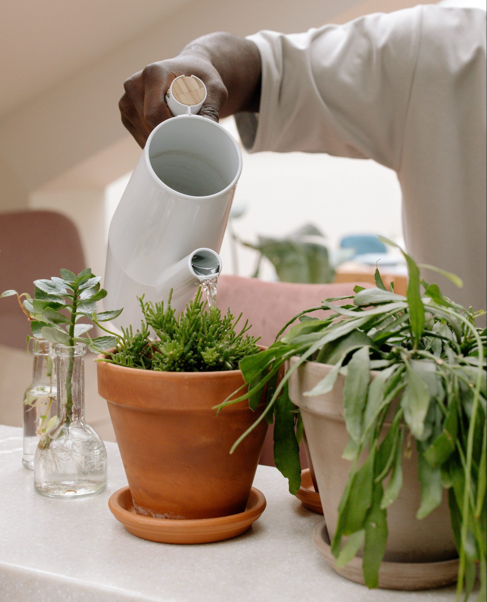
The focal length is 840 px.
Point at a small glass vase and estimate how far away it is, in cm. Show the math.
Location: (69, 437)
Edge pixels: (69, 496), (71, 347)
Size in pixels = √((71 - 69)² + (496 - 347)²) = 149 px
True size ≈ 15.9 cm
Distance from the camera = focal length × true size / size in pixels = 840 × 15.9 / 149 = 89.6 cm
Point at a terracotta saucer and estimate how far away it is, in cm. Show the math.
Location: (185, 526)
Edge pixels: (115, 518), (254, 521)
Size in pixels = √((254 - 115)² + (521 - 518)²) = 139 px
True size ≈ 12.7 cm
Distance from the camera = focal length × true size / size in pixels = 840 × 12.7 / 139 = 76.7 cm
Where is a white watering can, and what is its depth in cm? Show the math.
Location: (172, 207)
Edge pixels: (135, 327), (203, 85)
Size in pixels = √((203 - 135)² + (327 - 85)²) = 251 px
True size ≈ 26.4 cm
Distance from the camera = focal length × true size / size in pixels = 840 × 26.4 / 251 = 88.4 cm
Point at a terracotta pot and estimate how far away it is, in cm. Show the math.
Location: (338, 471)
Edge pixels: (290, 359), (437, 560)
Size in pixels = √((437 - 290)² + (560 - 359)²) = 249 px
True size ≈ 20.5 cm
Distance from the camera = focal length × true size / size in pixels = 840 × 20.5 / 249 = 69.2 cm
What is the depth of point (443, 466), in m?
0.639
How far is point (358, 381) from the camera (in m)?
0.657
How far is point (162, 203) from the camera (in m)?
0.842
